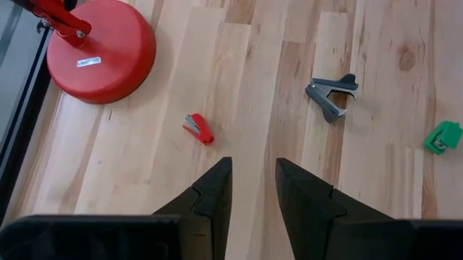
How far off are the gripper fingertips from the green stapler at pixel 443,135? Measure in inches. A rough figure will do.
10 inches.
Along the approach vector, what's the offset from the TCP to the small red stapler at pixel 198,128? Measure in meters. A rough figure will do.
0.17 meters.
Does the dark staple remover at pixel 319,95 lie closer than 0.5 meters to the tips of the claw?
Yes.
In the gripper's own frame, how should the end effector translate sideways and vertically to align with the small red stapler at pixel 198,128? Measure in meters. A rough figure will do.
Left by 0.05 meters and down by 0.04 meters.
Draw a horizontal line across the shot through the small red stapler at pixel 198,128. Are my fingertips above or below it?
Below.
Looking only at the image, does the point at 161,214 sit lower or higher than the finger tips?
Lower.
